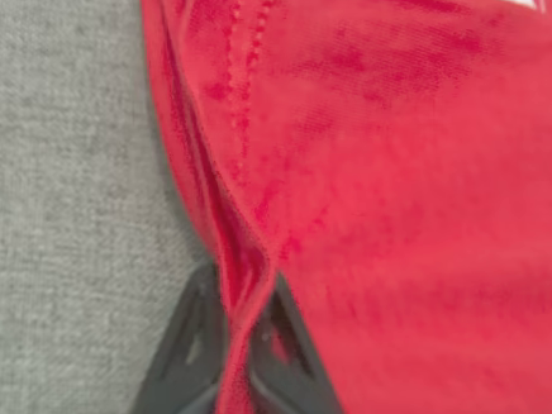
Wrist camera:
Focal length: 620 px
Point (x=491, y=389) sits 10 centimetres from the camera.
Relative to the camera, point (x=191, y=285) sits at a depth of 9 centimetres.
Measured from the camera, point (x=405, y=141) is 12 centimetres away.
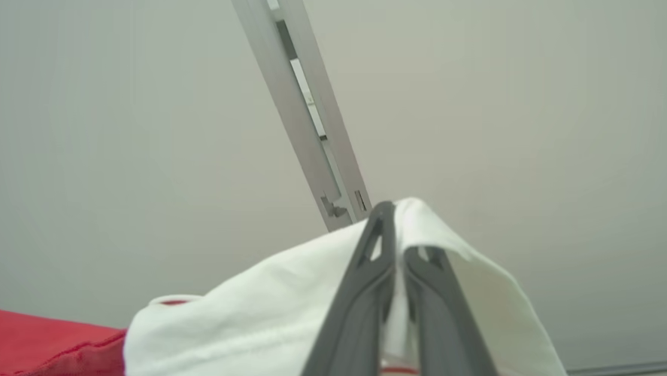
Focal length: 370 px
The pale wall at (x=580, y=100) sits 42 centimetres from the camera.
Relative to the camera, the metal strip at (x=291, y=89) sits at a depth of 51 centimetres.
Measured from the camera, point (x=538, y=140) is 45 centimetres away.
